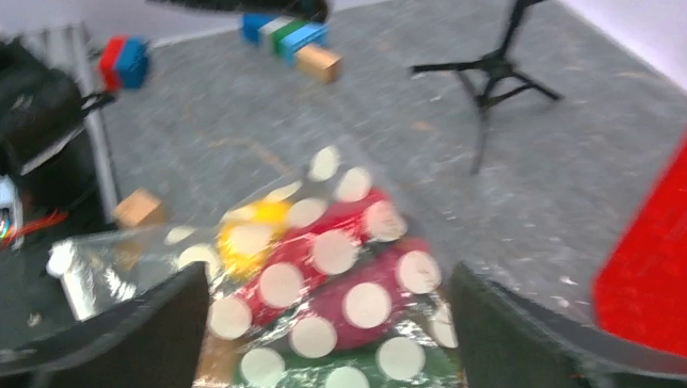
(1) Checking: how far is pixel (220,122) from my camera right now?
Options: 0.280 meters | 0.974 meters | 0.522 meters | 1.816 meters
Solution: 0.522 meters
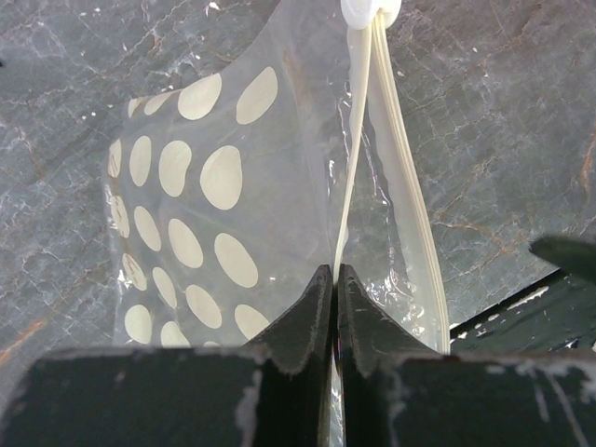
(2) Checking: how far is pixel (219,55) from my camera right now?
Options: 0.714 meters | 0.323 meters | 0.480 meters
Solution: 0.323 meters
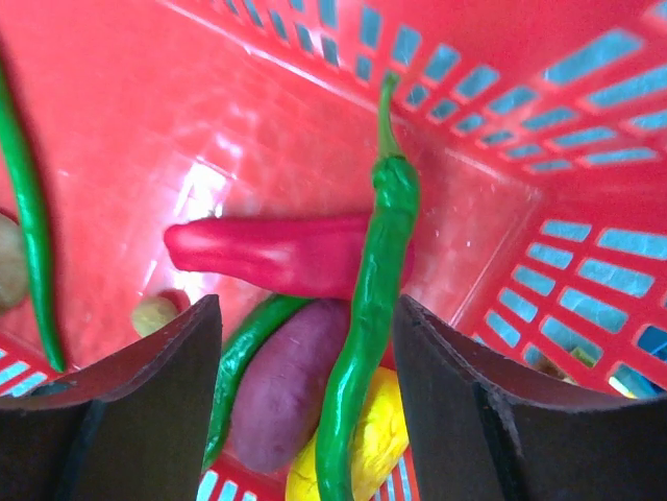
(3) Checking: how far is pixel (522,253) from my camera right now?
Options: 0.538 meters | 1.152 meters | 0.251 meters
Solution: 0.251 meters
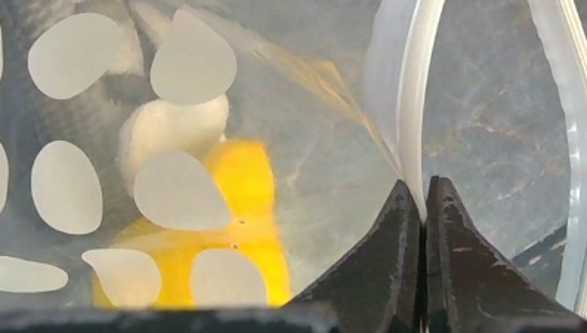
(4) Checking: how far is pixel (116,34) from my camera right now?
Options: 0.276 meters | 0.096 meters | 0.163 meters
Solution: 0.276 meters
